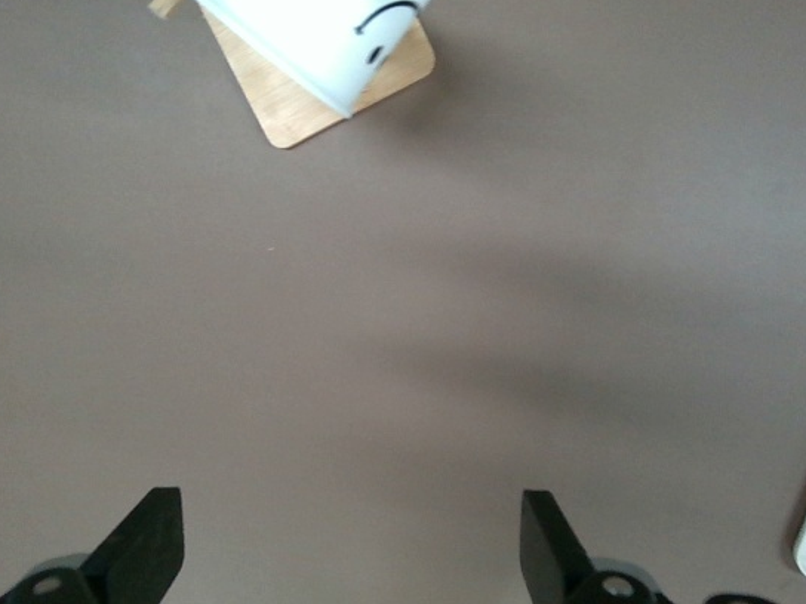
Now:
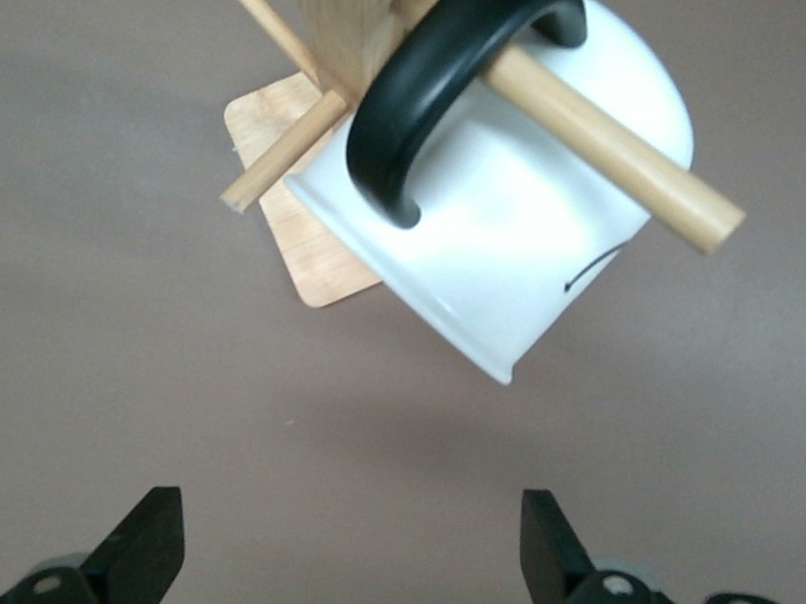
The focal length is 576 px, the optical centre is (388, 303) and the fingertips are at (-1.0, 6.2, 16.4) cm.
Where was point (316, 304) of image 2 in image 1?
[282, 145]
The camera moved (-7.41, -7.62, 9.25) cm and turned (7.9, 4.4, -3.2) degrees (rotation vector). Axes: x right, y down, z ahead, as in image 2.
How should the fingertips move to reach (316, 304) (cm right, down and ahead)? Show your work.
Match in image 1: (282, 145)
Lens distortion: small
With the camera's turn undone = (282, 145) rotated by (-7.9, -4.4, 3.2) degrees = (246, 219)
Parallax in y = 219 - 304 = -85 px
Pixels from centre = 219 - 303 = -84 px
Depth = (focal length * move down - pixels from centre * move ahead) / parallax = (576 * (-7.62) - (-84) * 9.25) / (-85) = (-4389.12 - (-777)) / (-85) = -3612.12 / (-85) = 42.5 cm
Right of the camera = (x - centre x) * depth / focal length = (316 - 388) * 42.5 / 576 = -5.3 cm
Down from the camera = (y - centre y) * depth / focal length = (304 - 303) * 42.5 / 576 = 0.1 cm
Offset = (right, down, depth) - fingertips = (-5.3, 0.1, 42.5) - (-1.0, 6.2, 16.4) = (-4.3, -6.1, 26.1) cm
Between the fingers? no
